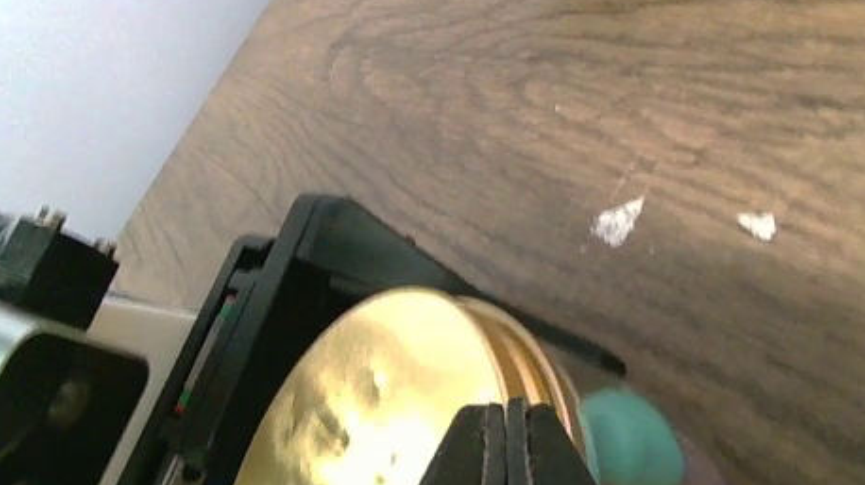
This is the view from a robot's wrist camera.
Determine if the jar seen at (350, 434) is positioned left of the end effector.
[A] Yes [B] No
[A] Yes
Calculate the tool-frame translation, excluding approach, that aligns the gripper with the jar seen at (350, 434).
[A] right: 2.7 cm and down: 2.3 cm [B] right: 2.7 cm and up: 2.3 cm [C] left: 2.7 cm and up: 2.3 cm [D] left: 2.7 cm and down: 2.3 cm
[D] left: 2.7 cm and down: 2.3 cm
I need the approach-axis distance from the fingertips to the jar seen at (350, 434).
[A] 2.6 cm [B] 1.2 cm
[A] 2.6 cm
